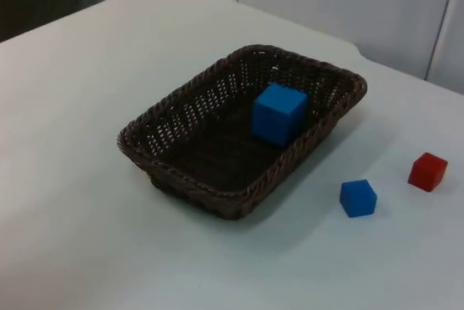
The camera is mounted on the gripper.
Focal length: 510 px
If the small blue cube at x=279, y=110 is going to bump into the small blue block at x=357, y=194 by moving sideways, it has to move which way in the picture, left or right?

Right.

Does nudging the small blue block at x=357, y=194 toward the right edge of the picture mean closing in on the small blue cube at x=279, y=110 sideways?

No.

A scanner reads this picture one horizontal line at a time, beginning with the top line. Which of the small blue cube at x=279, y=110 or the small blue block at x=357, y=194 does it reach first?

The small blue cube.

